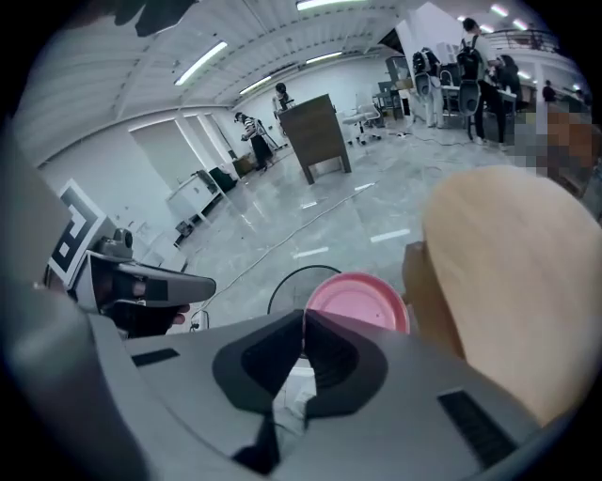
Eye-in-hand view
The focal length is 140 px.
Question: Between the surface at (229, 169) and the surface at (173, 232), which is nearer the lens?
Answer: The surface at (173, 232)

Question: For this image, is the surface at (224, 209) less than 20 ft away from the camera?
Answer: Yes

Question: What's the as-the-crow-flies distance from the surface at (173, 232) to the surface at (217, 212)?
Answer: 3.1 ft

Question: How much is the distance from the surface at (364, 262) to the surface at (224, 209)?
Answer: 7.6 ft

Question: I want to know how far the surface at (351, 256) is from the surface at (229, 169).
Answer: 11.5 ft

